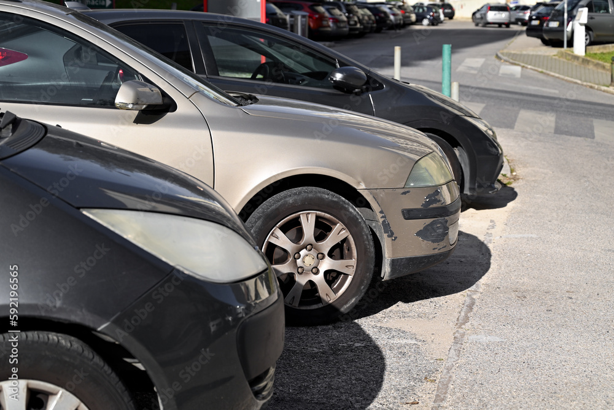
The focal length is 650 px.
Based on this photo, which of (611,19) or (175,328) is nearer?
(175,328)

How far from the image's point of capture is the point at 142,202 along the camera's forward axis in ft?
6.93

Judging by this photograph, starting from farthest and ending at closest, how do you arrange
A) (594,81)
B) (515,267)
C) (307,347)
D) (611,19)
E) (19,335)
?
(611,19) → (594,81) → (515,267) → (307,347) → (19,335)

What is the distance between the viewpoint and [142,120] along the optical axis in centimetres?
341

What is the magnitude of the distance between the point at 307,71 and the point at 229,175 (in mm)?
2260

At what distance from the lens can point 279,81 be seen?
5.41 metres

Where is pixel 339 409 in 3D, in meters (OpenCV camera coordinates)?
(0.14, 0.91, 2.91)

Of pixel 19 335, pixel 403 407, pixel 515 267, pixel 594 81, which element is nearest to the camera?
pixel 19 335

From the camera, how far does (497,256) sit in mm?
5090

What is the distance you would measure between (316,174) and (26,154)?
5.90 feet

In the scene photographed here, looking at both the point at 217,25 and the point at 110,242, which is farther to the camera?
the point at 217,25

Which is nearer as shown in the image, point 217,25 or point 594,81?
point 217,25

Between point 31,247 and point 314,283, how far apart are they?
6.73 feet

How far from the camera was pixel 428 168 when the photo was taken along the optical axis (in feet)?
12.6

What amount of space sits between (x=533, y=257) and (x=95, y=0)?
10.4 m

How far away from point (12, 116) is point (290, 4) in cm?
2696

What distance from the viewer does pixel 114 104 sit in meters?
3.46

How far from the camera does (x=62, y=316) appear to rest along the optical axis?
1.86 m

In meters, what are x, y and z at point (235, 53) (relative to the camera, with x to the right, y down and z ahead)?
(-0.58, -1.23, 5.28)

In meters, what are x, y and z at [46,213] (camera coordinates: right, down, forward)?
(-0.76, 0.03, 1.91)

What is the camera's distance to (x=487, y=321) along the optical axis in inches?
152

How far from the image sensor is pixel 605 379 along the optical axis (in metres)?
3.17

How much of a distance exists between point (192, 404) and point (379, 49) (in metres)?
24.7
